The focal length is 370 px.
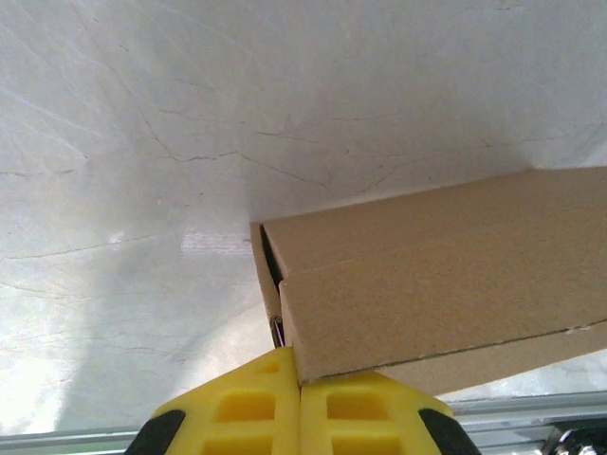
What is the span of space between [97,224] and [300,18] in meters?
0.165

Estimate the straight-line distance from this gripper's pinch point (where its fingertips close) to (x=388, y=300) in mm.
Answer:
28

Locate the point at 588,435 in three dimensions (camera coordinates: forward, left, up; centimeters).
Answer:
(44.8, -35.2, -25.1)

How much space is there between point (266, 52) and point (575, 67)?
19.7cm

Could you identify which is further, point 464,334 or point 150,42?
point 150,42

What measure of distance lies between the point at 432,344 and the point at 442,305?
15 mm

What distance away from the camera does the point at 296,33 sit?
19.6cm

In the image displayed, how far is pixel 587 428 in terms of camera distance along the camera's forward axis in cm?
44.4

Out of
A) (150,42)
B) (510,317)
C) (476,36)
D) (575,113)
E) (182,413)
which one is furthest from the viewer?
(575,113)

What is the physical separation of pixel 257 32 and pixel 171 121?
0.066 m

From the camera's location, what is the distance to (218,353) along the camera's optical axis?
11.26 inches

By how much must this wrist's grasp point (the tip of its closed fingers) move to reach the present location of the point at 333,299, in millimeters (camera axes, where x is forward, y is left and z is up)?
(3, -8, 17)

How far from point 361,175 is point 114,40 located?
0.156m

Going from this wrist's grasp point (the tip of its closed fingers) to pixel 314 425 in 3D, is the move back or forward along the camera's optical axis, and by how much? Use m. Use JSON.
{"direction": "back", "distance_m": 0.034}

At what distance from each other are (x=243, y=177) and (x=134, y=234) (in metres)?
0.077

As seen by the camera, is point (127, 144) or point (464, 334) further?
point (127, 144)

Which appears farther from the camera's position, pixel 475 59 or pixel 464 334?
pixel 475 59

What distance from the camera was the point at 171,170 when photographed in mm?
217

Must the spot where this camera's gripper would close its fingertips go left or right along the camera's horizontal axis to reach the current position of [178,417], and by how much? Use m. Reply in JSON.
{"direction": "left", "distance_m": 0.020}

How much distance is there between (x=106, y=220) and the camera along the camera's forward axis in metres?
0.223

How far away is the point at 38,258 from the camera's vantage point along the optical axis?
0.225m

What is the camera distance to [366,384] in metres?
0.071

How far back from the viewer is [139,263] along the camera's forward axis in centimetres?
24.0

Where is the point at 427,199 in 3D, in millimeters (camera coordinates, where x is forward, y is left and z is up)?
(219, -76, 17)

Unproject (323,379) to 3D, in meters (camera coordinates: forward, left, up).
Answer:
(0.073, -0.005, -0.030)

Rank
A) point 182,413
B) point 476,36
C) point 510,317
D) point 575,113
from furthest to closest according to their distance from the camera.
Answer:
point 575,113 → point 476,36 → point 510,317 → point 182,413

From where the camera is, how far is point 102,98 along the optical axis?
0.633 ft
